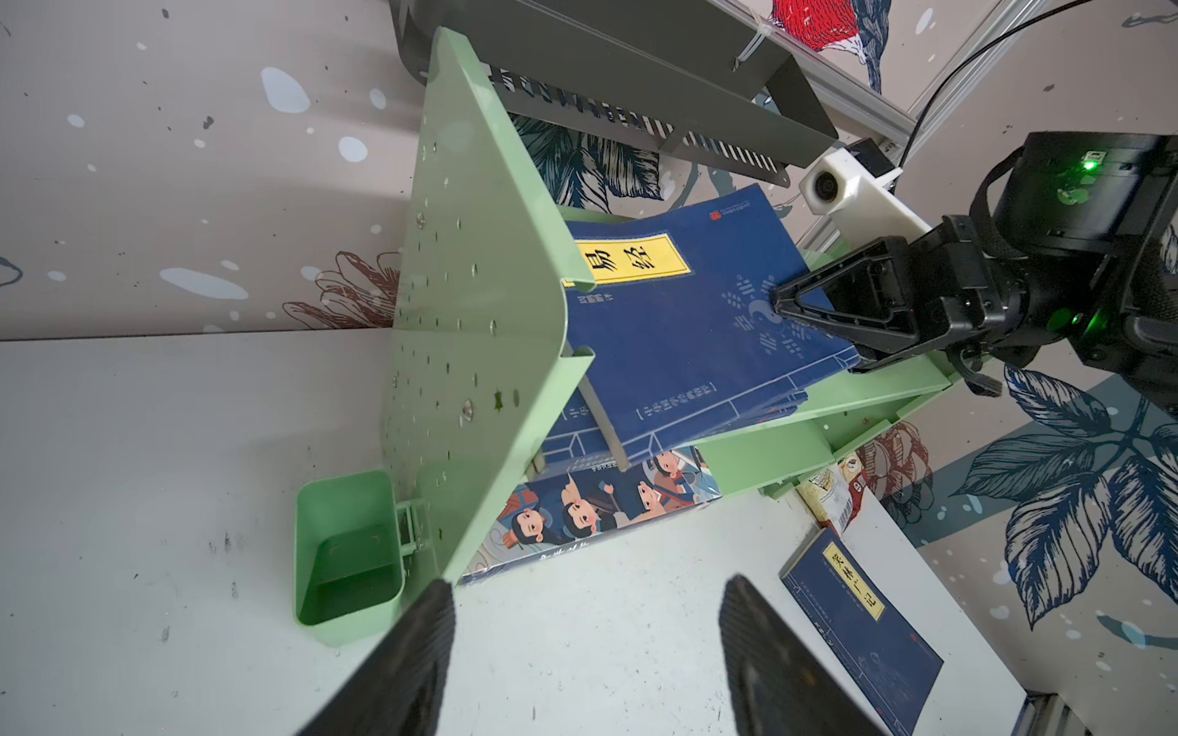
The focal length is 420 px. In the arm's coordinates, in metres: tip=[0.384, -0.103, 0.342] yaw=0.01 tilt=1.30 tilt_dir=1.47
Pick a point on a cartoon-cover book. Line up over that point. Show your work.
Cartoon-cover book: at (566, 509)
Spot straight below the gripper: below the picture
Error right in the picture ≈ 0.057 m
Error up in the picture ≈ 0.115 m
Picture right, in the arm's axes = (cos(yaw), sin(yaw)) = (cos(0.01), sin(0.01)) = (1.000, 0.010)
Picture up, in the arm's axes = (-sin(yaw), cos(yaw)) = (-0.010, 1.000)
Move = error right × picture right + error up × picture up = 0.057 × (1.000, 0.010) + 0.115 × (-0.010, 1.000) = (0.056, 0.116) m
New position = tip + move = (0.384, -0.103) + (0.056, 0.116) = (0.440, 0.013) m
Distance to move = √(0.056² + 0.116²) = 0.129 m
Lined up before moving (within 0.02 m)? 0.129 ≥ 0.02, so no
